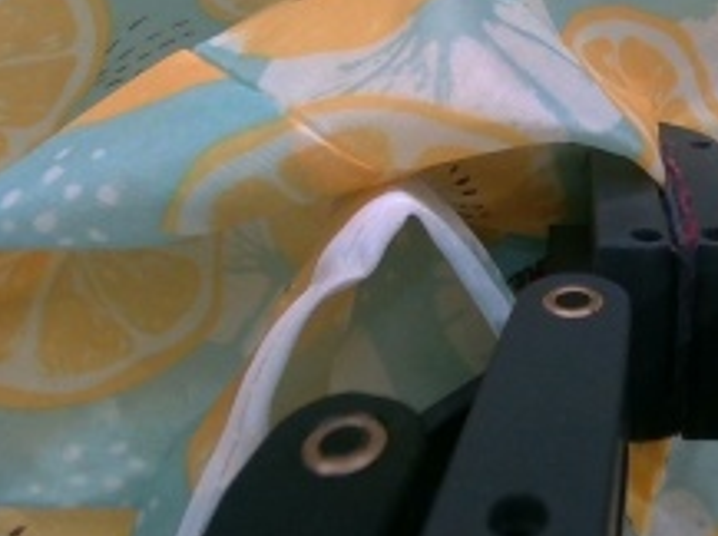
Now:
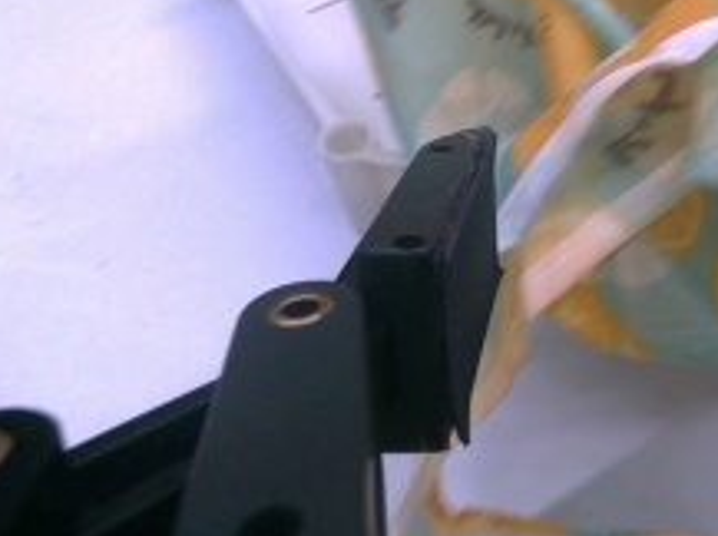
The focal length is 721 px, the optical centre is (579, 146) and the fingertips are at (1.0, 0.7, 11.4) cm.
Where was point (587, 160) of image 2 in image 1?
[154, 379]
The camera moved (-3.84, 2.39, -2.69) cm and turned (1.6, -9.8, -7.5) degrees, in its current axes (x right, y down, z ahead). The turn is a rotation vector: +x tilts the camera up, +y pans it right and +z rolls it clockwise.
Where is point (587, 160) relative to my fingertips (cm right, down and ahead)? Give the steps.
Match in image 1: (154, 379)
Lens distortion: small
With the camera's turn undone = (154, 379) rotated by (-1.6, 9.8, 7.5) degrees = (278, 335)
Disparity in x = 278 - 587 = -309 px
Pixels from centre = 278 - 579 = -301 px
Depth = (focal length * move right - pixels from centre * move ahead) / disparity = (721 * (-3.84) - (-301) * (-2.69)) / (-309) = (-2768.64 - 809.69) / (-309) = -3578.33 / (-309) = 11.6 cm
Right of the camera = (x - centre x) * depth / focal length = (587 - 579) * 11.6 / 721 = 0.1 cm
Down from the camera = (y - centre y) * depth / focal length = (160 - 146) * 11.6 / 721 = 0.2 cm
Offset = (right, down, depth) - fingertips = (0.1, 0.2, 11.6) - (1.0, 0.7, 11.4) = (-0.9, -0.5, 0.2) cm
Between the fingers? yes
